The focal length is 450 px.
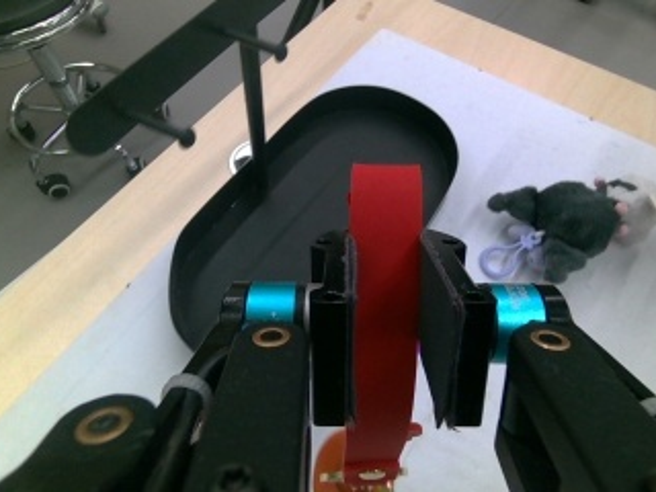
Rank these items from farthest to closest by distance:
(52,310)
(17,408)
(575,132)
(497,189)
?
(575,132) > (497,189) > (52,310) > (17,408)

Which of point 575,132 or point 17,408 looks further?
point 575,132

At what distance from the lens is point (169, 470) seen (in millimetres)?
55

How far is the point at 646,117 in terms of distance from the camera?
0.484 m

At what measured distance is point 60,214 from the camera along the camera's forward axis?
1.118m

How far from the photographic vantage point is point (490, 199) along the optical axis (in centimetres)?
36.6

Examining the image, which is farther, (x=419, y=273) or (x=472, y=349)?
(x=419, y=273)

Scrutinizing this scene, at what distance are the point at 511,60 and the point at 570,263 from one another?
30.6cm

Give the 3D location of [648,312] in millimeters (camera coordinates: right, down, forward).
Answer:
(259, 54, 349)

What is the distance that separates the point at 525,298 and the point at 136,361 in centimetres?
30.0

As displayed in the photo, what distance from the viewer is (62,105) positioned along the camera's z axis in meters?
1.095

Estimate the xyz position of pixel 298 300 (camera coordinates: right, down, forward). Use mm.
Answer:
(-6, 10, 85)

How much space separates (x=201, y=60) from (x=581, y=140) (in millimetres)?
385

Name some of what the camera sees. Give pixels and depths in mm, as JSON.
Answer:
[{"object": "black oval tray", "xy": [216, 255], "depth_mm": 359}, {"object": "red strap", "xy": [382, 298], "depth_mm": 104}]

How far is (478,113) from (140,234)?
0.346 metres

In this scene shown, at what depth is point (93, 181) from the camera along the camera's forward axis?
3.843 feet

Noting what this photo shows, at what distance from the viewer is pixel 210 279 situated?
349 mm

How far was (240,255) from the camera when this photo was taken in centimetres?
36.0
